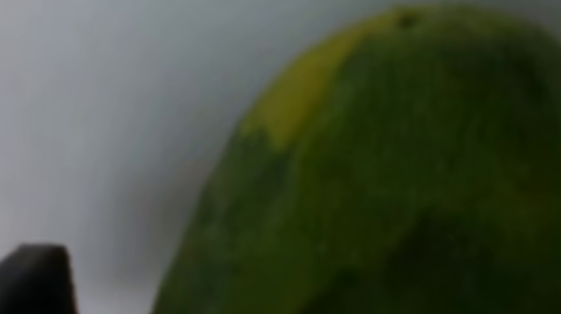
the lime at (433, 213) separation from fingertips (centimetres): 4.1
